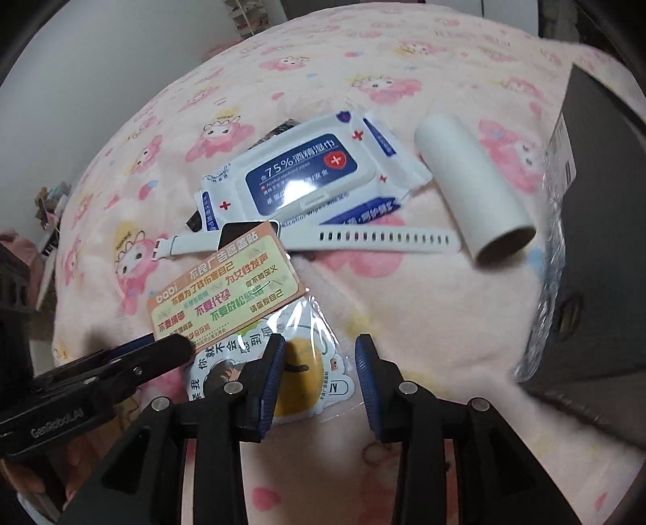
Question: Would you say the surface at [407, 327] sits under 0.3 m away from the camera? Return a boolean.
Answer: true

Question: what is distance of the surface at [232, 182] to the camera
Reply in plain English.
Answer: 0.175 m or so.

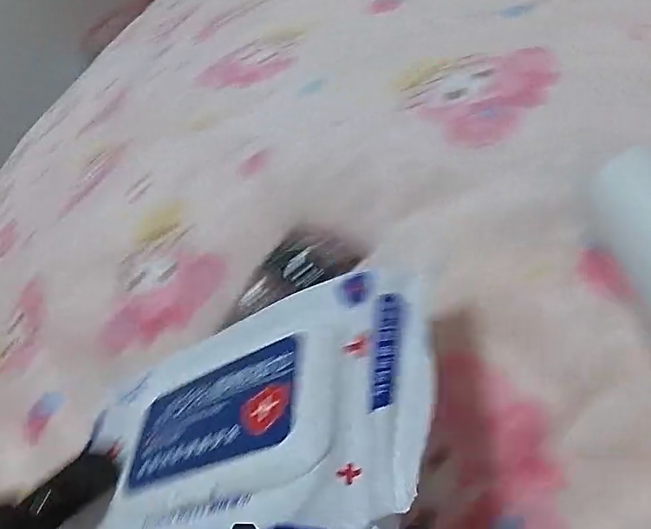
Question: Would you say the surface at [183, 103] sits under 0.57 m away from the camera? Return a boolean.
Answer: true

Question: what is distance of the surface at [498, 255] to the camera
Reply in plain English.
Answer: 0.192 m or so.

